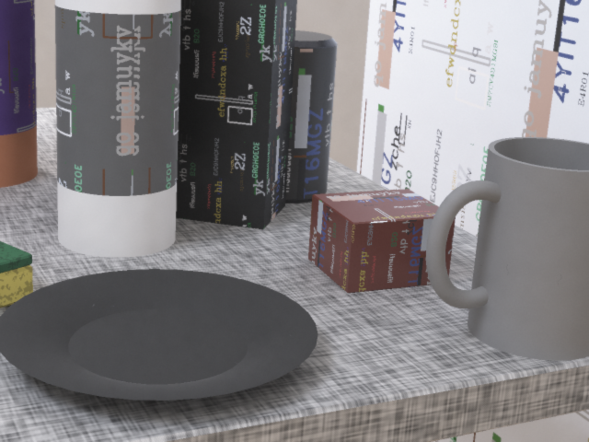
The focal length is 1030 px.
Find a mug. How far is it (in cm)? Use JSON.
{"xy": [524, 249], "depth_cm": 52.0}
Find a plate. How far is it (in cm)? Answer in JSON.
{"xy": [156, 334], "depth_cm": 52.5}
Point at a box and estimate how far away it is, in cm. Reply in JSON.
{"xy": [373, 238], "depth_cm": 60.0}
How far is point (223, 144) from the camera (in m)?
0.70
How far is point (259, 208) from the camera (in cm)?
70.5
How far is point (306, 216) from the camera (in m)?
0.74
